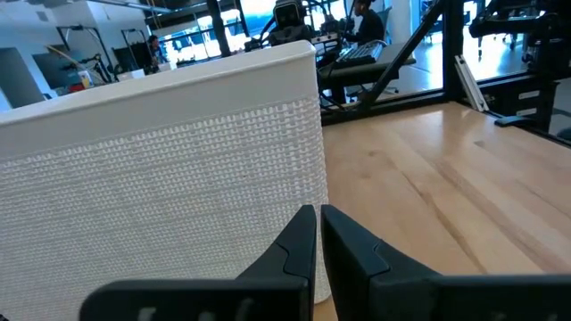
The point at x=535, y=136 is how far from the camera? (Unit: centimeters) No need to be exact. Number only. 47
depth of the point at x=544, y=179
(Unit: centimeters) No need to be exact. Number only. 36
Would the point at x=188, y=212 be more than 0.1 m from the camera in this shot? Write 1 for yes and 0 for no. 1
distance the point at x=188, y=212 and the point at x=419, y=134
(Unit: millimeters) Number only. 516
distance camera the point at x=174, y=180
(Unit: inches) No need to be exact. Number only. 8
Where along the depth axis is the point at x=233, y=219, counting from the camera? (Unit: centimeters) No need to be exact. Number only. 22
